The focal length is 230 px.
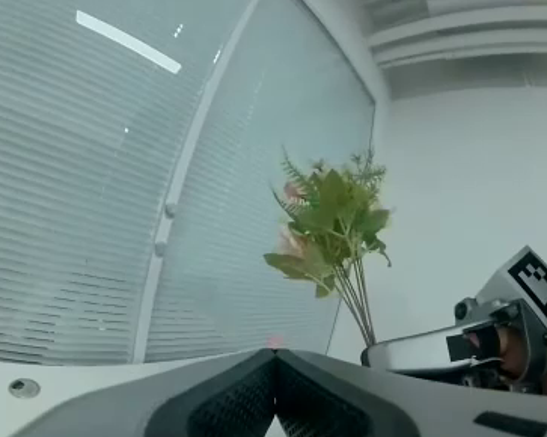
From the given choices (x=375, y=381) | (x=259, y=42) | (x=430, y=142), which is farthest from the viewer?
(x=430, y=142)

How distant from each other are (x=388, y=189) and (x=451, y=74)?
1.15 m

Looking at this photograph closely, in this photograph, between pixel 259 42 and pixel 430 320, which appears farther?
pixel 430 320

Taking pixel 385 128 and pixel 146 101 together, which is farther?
pixel 385 128

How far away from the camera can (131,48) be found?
489 millimetres

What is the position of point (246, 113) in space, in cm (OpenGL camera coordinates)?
(-9.4, 36.7, -76.2)

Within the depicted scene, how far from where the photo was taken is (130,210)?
529 millimetres

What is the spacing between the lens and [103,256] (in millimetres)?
480

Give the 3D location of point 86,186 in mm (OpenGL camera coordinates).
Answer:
(-443, 85, -452)

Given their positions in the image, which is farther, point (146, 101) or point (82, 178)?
point (146, 101)

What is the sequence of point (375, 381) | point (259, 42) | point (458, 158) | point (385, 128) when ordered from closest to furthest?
point (375, 381)
point (259, 42)
point (458, 158)
point (385, 128)

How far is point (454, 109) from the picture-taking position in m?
1.29

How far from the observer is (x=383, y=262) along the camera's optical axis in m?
1.24

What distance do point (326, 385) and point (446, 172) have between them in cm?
159.0

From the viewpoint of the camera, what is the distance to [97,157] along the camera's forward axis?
0.47 metres

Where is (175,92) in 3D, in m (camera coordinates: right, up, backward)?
(-0.281, 0.369, -0.592)

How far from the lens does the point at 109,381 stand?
1.228 ft

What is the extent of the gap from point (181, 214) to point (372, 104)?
1520 mm

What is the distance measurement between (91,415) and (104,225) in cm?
57.5

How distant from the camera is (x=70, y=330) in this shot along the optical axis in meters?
0.41

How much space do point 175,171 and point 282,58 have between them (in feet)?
2.25

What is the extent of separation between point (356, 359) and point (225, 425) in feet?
4.55

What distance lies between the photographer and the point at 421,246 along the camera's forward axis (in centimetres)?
115.2
